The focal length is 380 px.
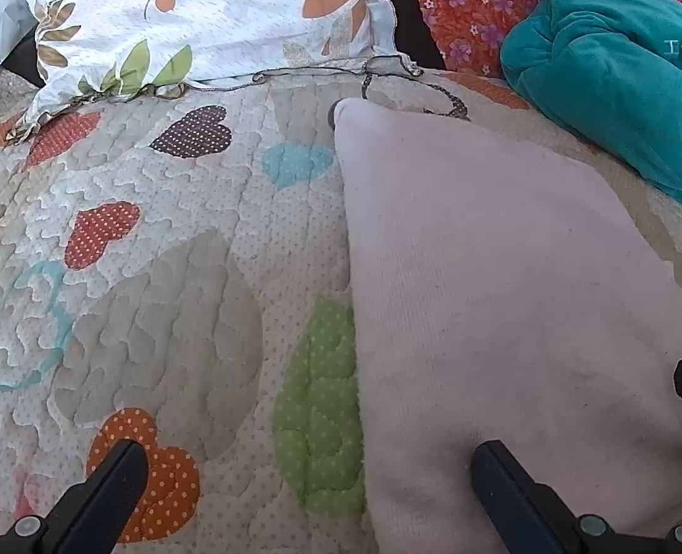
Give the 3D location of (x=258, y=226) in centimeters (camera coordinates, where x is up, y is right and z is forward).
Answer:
(3.0, -4.7, 21.6)

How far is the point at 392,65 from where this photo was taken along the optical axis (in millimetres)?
340

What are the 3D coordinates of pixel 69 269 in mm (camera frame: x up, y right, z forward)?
(10, -167, 195)

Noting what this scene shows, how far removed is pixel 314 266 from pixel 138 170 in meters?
0.170

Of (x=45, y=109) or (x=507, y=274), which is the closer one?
(x=507, y=274)

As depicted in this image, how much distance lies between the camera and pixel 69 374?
0.150 metres

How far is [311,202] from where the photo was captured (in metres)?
0.230

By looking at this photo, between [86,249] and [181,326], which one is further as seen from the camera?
[86,249]

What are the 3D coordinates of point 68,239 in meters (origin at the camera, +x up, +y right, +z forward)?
(0.032, -0.182, 0.211)

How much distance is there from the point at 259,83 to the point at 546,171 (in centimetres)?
26.4

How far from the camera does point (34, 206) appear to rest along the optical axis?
0.230 m

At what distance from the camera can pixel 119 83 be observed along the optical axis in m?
0.313

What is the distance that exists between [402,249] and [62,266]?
0.204 m

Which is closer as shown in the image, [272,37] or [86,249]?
[86,249]

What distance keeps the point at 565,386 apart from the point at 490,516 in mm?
59

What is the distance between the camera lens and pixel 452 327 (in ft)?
0.401

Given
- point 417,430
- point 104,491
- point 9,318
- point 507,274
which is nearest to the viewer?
point 104,491

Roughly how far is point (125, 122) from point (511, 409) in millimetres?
368

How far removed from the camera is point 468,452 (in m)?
0.103

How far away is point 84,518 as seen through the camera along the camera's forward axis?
0.181 feet

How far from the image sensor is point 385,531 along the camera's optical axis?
0.092 metres

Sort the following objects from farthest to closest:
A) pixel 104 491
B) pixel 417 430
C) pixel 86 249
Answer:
pixel 86 249, pixel 417 430, pixel 104 491

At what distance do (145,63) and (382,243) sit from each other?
33.0cm
